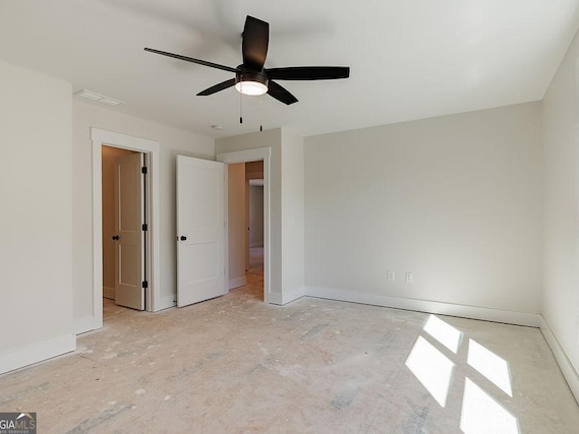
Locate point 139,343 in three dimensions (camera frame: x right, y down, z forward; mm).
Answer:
(-1470, 1243, 3001)

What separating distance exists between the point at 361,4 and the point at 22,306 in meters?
3.42

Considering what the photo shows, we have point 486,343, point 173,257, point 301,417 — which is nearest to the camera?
point 301,417

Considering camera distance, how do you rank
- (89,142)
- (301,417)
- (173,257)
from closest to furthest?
(301,417), (89,142), (173,257)

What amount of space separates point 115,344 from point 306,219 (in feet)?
9.56

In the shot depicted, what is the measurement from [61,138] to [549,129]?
461 cm

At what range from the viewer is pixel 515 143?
3.28 m

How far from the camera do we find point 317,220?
4650mm

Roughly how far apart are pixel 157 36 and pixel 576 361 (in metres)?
3.66

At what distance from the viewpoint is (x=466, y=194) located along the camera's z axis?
3.56 metres

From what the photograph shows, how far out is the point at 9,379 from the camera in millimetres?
2354

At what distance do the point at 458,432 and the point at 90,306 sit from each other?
358cm

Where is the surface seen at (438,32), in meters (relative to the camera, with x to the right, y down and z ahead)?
(1.00, -1.25, 2.00)

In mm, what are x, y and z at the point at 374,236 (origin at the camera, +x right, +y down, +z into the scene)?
(1203, 271, 4185)

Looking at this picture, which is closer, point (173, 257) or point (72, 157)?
point (72, 157)

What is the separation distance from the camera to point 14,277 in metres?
2.54

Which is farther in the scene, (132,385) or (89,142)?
(89,142)

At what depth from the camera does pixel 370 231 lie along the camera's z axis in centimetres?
421

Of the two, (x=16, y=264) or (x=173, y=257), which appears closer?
(x=16, y=264)

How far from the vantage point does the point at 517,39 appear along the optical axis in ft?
6.75

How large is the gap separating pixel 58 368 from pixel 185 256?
1871 mm

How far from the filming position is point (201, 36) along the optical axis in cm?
208

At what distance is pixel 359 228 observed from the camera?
4303mm
